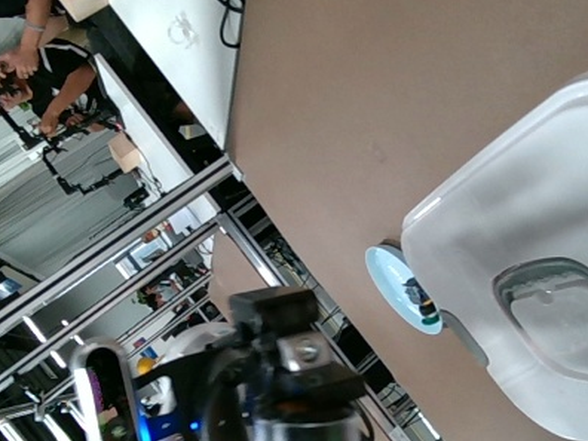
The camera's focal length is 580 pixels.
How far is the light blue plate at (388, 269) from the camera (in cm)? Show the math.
Physical span ≈ 17.2 cm
Edges: (374, 246), (427, 332)
Apparent span = √((427 − 374)² + (332 − 246)²) = 101 px
Distance = focal length × physical span / apparent span = 580 × 17.2 / 101 = 98.8 cm
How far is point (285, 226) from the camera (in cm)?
135.0
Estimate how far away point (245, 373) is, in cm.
35.0
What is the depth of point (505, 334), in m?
0.45
